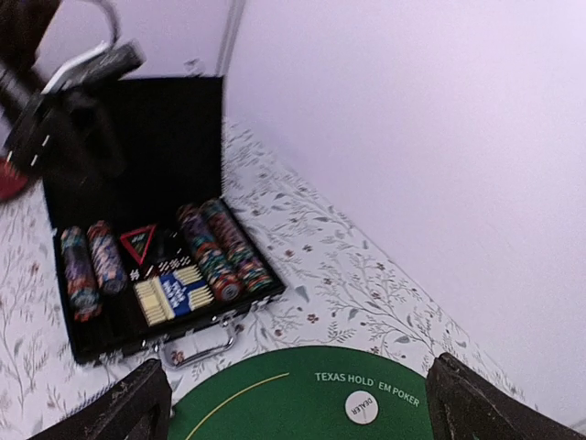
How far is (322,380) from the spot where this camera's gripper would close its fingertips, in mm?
323

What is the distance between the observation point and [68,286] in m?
0.315

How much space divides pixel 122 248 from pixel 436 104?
534 mm

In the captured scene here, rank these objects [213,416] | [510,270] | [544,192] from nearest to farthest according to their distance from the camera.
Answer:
1. [213,416]
2. [544,192]
3. [510,270]

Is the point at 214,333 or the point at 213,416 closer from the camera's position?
the point at 213,416

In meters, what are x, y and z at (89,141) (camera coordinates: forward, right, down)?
(0.278, -0.220, -0.082)

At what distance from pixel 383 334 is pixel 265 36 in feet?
2.273

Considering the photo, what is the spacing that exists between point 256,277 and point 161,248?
0.153 m

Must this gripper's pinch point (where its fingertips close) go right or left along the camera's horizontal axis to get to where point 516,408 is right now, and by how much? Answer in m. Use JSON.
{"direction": "right", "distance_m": 0.053}

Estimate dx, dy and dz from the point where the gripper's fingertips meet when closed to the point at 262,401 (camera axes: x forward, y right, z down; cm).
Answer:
(23.5, -4.0, 16.7)

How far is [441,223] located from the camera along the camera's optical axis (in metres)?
0.497

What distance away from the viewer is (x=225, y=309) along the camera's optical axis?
0.378 m

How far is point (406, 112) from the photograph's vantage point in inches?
19.35

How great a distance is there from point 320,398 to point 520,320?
0.365 m

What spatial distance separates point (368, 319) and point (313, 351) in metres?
0.116

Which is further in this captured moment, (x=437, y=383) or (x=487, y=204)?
(x=487, y=204)

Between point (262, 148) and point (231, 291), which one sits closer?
point (231, 291)

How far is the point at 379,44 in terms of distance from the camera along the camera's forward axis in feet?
1.586

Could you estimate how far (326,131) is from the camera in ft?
2.067

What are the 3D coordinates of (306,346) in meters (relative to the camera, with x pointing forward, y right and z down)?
(0.406, 0.017, 0.176)

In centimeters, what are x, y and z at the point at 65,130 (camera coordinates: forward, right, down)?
(20.1, -18.7, -7.1)

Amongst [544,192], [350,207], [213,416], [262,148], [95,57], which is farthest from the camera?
[262,148]

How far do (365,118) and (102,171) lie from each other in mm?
452

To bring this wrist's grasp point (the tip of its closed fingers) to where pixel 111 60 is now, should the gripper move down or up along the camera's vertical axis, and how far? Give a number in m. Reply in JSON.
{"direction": "up", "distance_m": 0.191}

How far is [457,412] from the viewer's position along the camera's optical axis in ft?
0.246

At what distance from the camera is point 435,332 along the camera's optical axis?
0.485 meters

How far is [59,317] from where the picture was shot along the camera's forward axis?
31.2 cm
